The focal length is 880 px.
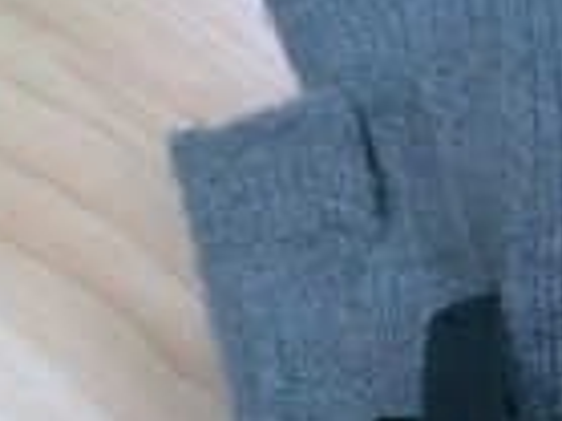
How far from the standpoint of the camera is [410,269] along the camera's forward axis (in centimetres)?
11.3

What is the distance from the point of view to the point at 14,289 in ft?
0.662

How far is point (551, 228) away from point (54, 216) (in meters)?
0.140

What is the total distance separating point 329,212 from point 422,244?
1.3 centimetres

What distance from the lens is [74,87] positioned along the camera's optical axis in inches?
8.58

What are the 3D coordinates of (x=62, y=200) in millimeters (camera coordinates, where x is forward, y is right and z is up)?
(208, -46, 1)

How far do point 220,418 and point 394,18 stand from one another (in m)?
0.100

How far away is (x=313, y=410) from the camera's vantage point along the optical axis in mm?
114

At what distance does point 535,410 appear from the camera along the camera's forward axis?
0.281ft

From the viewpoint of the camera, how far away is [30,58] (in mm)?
223

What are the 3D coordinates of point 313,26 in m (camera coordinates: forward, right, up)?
(0.121, 0.005, 0.024)

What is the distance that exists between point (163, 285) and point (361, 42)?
0.310ft

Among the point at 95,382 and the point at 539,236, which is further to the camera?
the point at 95,382

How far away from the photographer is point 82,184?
0.683 feet

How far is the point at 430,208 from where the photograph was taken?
0.111m

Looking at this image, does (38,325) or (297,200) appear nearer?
(297,200)

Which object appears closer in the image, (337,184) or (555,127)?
(555,127)

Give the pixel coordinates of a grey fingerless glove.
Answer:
[535, 82]
